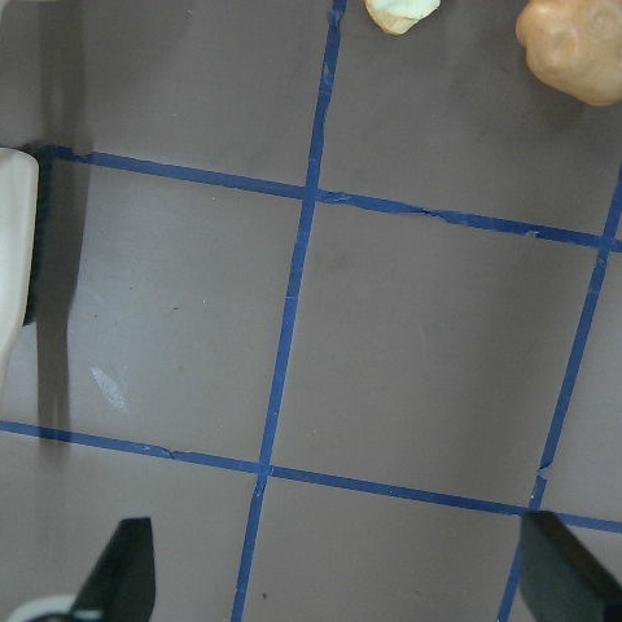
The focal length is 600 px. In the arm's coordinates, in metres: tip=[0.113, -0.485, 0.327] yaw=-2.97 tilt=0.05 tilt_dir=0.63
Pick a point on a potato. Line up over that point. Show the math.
Potato: at (583, 44)
Where the gripper would land: (323, 325)
Offset right in the image ≈ 0.177 m
Offset up in the image ≈ 0.197 m
Image right, in the arm's axes = (cos(yaw), sin(yaw)) = (cos(-2.97), sin(-2.97)) = (-0.985, -0.171)
Image up, in the arm's axes = (-sin(yaw), cos(yaw)) = (0.171, -0.985)
Move = offset right · image right + offset up · image up = 0.177 · (-0.985, -0.171) + 0.197 · (0.171, -0.985) = (-0.141, -0.224) m
Target = tip + move = (0.113, -0.485) + (-0.141, -0.224) = (-0.028, -0.709) m
Distance to move = √((-0.141)² + (-0.224)²) = 0.265 m
Already lined up (within 0.02 m)? 0.265 ≥ 0.02, so no
